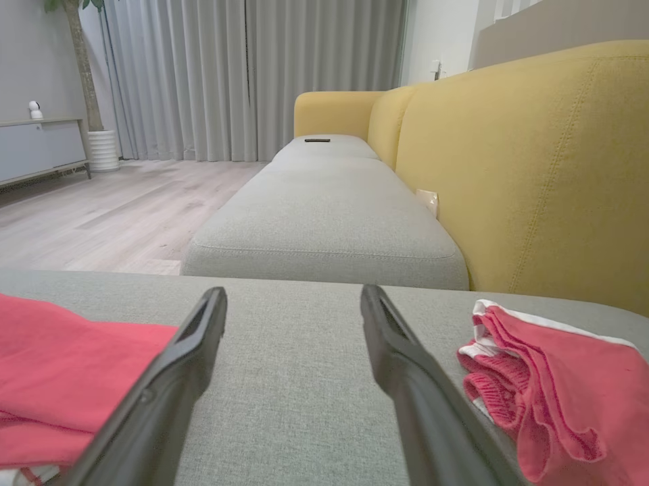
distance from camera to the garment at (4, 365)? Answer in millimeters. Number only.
195
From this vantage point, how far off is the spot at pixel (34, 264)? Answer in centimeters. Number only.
121
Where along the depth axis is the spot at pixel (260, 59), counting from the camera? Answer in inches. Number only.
134
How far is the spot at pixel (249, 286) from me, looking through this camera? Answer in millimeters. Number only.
410
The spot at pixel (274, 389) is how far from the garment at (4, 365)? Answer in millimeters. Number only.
188
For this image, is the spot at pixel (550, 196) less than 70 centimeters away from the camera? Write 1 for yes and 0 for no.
1
